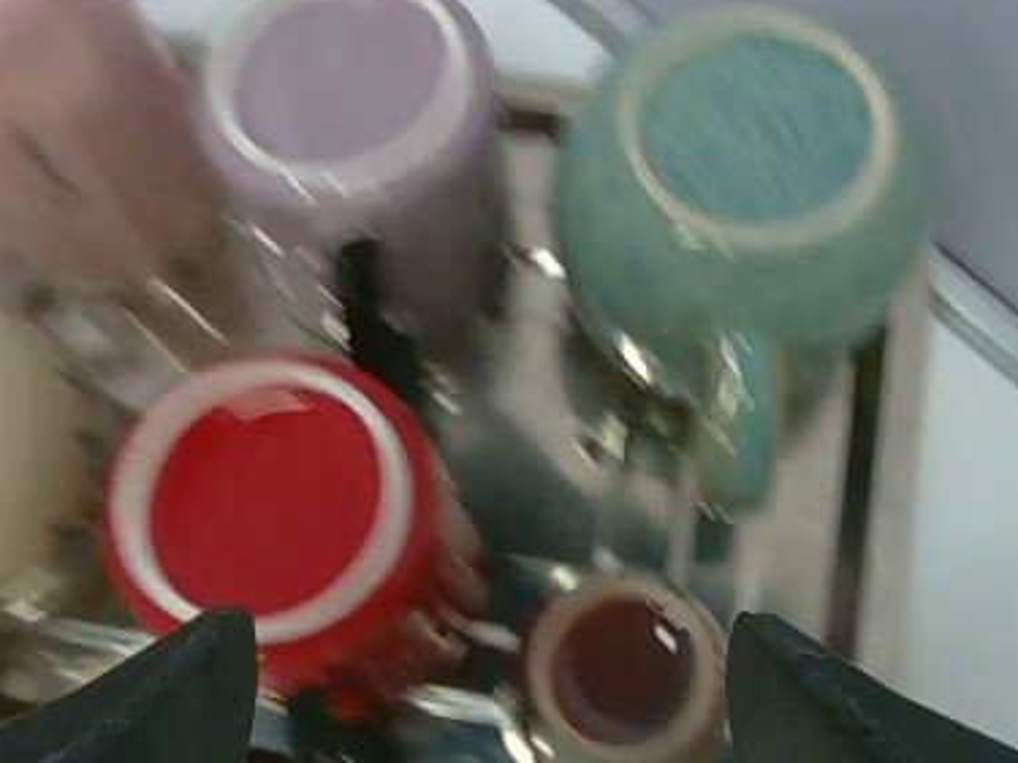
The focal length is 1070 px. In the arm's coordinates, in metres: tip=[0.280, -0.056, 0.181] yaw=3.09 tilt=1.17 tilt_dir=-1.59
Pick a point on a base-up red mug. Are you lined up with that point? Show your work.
Base-up red mug: at (286, 530)
Where the gripper would land if it went straight down: (531, 706)
Offset right in the image ≈ -0.058 m
Offset up in the image ≈ 0.041 m
Image right, in the arm's axes = (cos(yaw), sin(yaw)) = (cos(3.09), sin(3.09)) = (-0.999, 0.052)
Image up, in the arm's axes = (-sin(yaw), cos(yaw)) = (-0.052, -0.999)
Move = offset right × image right + offset up × image up = -0.058 × (-0.999, 0.052) + 0.041 × (-0.052, -0.999) = (0.056, -0.044) m
New position = tip + move = (0.280, -0.056) + (0.056, -0.044) = (0.336, -0.100) m
Length of the move = √(0.056² + (-0.044)²) = 0.071 m
Lined up (within 0.02 m)? 0.071 ≥ 0.02, so no
